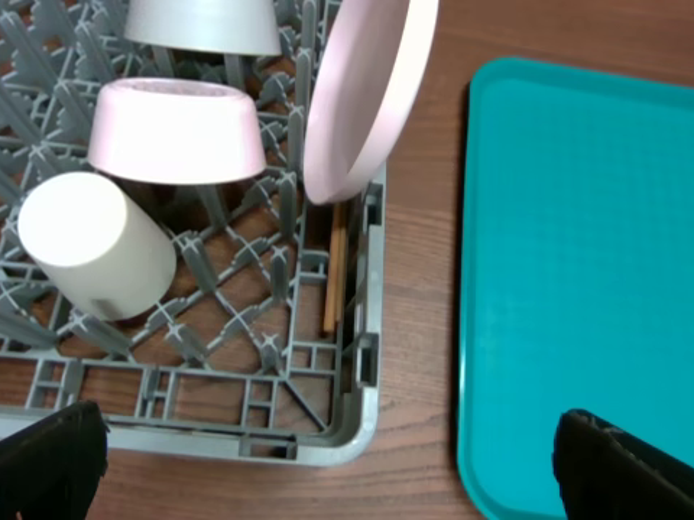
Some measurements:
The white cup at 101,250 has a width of 0.060 meters.
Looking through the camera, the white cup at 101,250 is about 0.249 meters away.
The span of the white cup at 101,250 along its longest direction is 0.101 meters.
